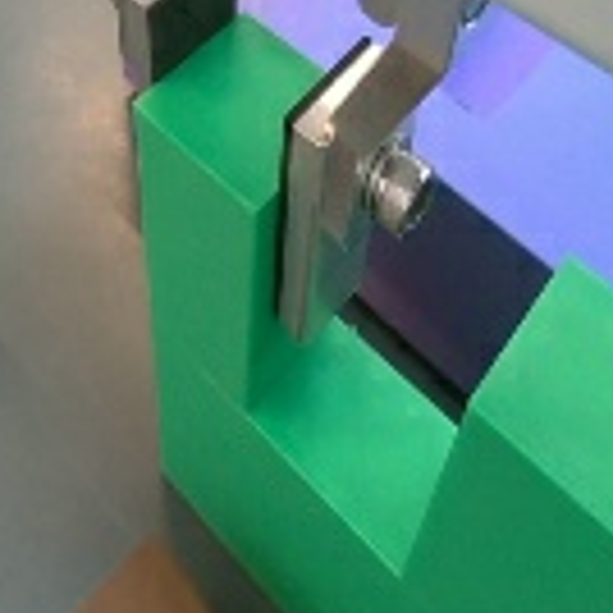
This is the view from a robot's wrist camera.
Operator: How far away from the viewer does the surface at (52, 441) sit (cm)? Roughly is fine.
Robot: 20 cm
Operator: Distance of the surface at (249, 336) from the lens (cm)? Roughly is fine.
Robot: 15 cm
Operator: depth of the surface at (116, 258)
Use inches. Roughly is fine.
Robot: 9 in
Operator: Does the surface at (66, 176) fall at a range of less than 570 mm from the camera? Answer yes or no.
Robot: Yes
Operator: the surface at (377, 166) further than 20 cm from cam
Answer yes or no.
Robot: No
